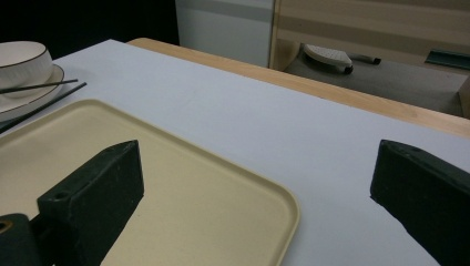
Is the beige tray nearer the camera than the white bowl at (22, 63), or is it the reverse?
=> beige tray
